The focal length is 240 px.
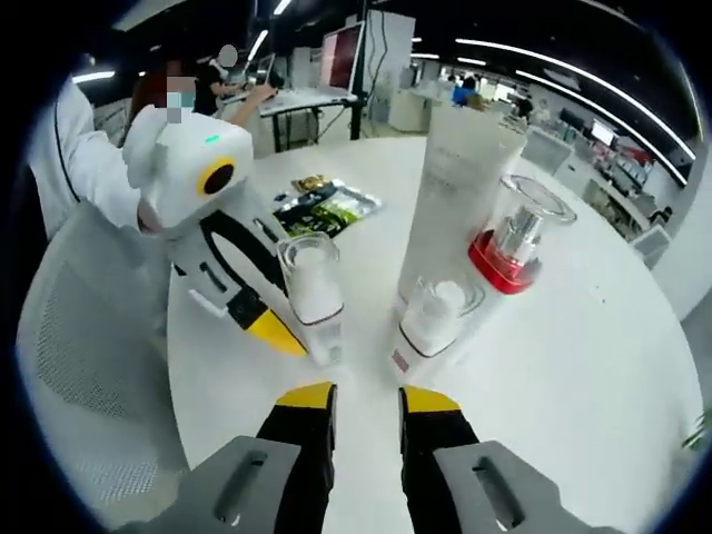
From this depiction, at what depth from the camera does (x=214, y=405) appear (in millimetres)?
152

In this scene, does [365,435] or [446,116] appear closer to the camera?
[446,116]

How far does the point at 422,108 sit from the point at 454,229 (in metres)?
3.84

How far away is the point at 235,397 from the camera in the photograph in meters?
0.16

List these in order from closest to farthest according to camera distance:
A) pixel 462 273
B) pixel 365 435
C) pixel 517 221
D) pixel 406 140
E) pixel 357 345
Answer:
pixel 517 221
pixel 462 273
pixel 365 435
pixel 357 345
pixel 406 140

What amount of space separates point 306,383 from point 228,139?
0.19 metres

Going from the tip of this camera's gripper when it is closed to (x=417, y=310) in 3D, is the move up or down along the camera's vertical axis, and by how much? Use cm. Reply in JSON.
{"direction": "up", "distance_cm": 3.8}

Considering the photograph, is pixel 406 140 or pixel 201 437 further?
pixel 406 140

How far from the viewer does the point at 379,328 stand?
0.724 ft

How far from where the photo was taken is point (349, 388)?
0.592 ft

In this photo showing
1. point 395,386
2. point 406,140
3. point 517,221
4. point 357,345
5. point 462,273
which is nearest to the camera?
point 517,221

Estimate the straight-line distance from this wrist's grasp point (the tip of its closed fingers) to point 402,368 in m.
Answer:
0.02

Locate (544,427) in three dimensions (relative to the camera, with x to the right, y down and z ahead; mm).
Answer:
(175, 150, 149)

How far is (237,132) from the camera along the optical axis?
0.317ft

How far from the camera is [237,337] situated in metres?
0.20

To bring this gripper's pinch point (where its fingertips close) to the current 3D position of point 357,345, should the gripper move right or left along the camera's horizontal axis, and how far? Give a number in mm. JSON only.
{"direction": "left", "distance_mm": 23}

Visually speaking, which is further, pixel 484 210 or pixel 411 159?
pixel 411 159

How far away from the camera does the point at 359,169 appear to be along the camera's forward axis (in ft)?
1.48

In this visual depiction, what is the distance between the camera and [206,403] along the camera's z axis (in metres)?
0.15

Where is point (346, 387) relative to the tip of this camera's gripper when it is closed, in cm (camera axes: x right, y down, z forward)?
(-3.1, 3.7, 5.3)

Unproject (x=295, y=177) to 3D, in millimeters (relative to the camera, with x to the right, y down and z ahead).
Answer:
(-148, -199, 420)

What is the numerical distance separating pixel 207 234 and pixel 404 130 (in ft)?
12.77

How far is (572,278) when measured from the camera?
0.956 ft

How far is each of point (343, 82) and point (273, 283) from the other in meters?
0.64

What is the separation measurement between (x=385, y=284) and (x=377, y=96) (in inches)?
169.49

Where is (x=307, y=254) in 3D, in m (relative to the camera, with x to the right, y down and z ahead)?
(-0.030, -0.011, 0.111)

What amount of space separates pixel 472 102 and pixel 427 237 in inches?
115.98
